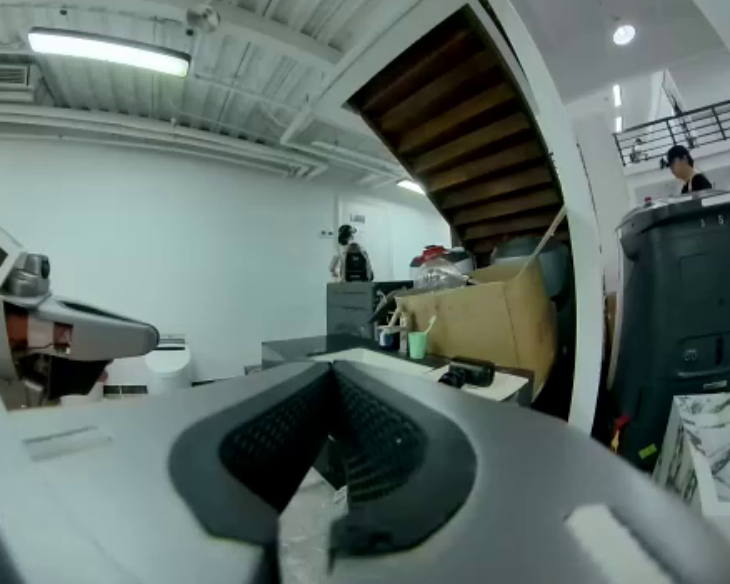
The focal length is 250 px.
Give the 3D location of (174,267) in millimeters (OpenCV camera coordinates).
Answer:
(-1903, -169, 2109)

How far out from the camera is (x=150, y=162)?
5.966 ft

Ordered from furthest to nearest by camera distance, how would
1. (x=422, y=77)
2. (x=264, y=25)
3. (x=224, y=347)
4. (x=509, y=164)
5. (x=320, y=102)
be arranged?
(x=224, y=347), (x=509, y=164), (x=320, y=102), (x=422, y=77), (x=264, y=25)

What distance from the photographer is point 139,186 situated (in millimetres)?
1782

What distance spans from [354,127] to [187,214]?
1.948 meters

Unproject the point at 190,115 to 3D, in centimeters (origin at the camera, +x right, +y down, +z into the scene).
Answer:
(-173.1, -169.6, 174.3)

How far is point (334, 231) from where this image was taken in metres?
3.319

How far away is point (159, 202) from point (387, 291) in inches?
94.71

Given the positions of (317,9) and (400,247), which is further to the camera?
(400,247)

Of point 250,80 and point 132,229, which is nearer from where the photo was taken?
point 250,80

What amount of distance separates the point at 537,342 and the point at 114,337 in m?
1.039

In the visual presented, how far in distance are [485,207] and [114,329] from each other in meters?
2.862

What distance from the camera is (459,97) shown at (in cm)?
152.4

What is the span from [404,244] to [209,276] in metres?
2.963

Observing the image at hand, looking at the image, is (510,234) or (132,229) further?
(510,234)

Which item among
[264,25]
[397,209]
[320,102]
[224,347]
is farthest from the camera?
[397,209]

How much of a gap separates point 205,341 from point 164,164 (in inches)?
76.69

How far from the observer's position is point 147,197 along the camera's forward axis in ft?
6.088

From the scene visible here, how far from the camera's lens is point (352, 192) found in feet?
11.453

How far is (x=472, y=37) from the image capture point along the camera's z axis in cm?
105.9

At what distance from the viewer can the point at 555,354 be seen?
97.7cm

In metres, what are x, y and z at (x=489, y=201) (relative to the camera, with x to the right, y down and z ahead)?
(1.284, -0.871, 2.345)

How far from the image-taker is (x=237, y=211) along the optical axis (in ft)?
8.136
